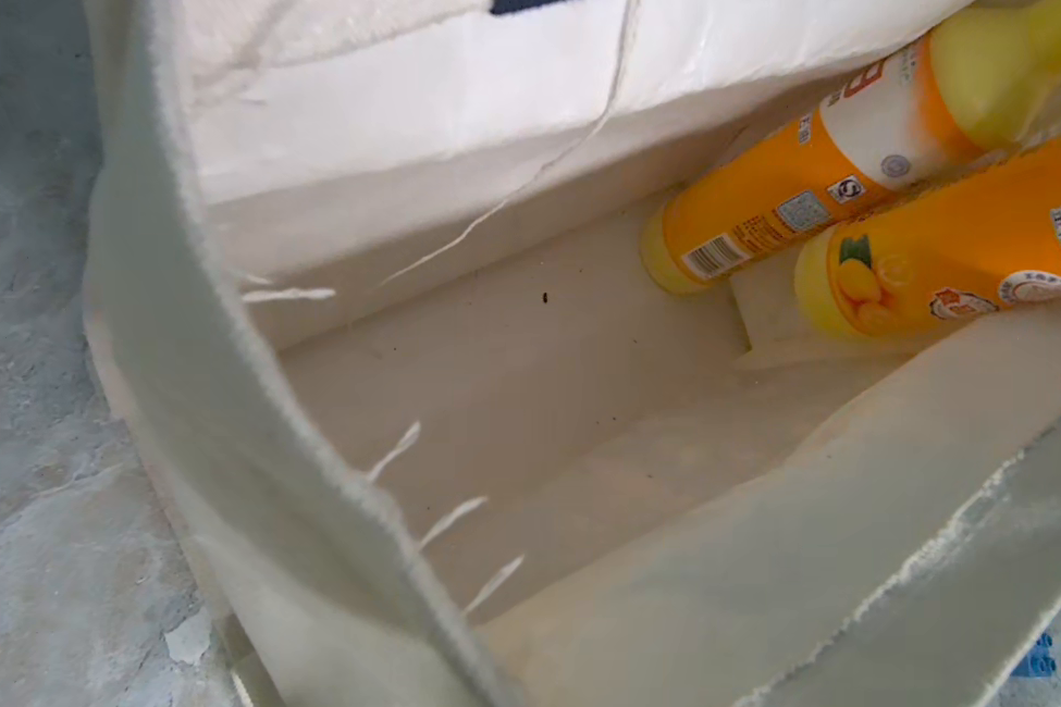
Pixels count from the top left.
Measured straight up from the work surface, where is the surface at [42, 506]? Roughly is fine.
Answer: approximately 0 millimeters
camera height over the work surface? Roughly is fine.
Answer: approximately 316 millimeters
